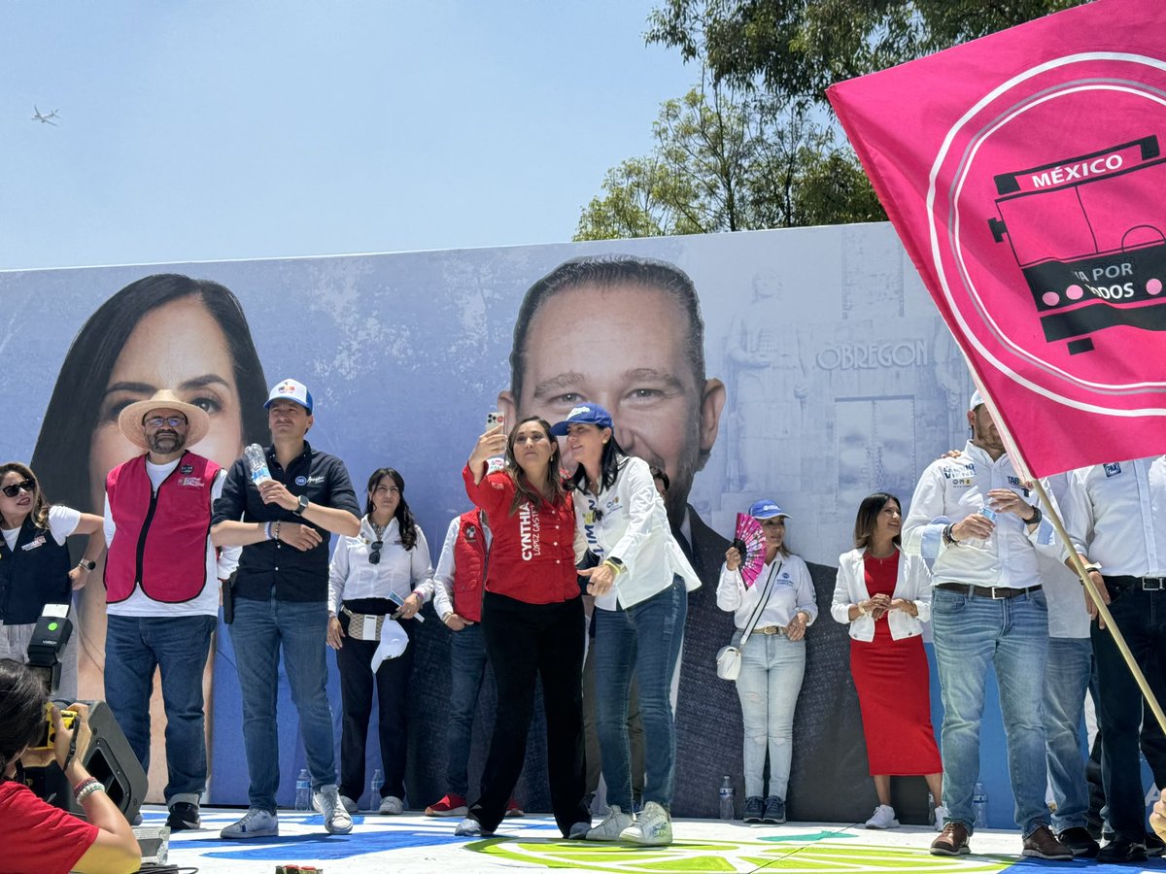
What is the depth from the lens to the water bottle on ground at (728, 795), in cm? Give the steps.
Opposite edges: (726, 775), (727, 820)
Physical span across the view ≈ 23.8 cm
Apparent span = √((727 − 726)² + (820 − 775)²) = 45 px
Focal length ≈ 1340 px
Depth = focal length × physical span ÷ apparent span = 1340 × 23.8 ÷ 45 = 708.7 cm
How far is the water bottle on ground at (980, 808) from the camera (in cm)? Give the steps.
Opposite edges: (980, 782), (980, 829)
Physical span across the view ≈ 23.6 cm
Apparent span = 829 − 782 = 47 px
Depth = focal length × physical span ÷ apparent span = 1340 × 23.6 ÷ 47 = 672.9 cm
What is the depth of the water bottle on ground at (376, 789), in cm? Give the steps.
Opposite edges: (379, 768), (372, 811)
Physical span across the view ≈ 24.4 cm
Apparent span = √((379 − 372)² + (811 − 768)²) = 44 px
Depth = focal length × physical span ÷ apparent span = 1340 × 24.4 ÷ 44 = 743.1 cm
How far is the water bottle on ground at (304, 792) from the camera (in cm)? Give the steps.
Opposite edges: (303, 768), (302, 811)
Physical span across the view ≈ 24.0 cm
Apparent span = √((303 − 302)² + (811 − 768)²) = 43 px
Depth = focal length × physical span ÷ apparent span = 1340 × 24.0 ÷ 43 = 747.9 cm
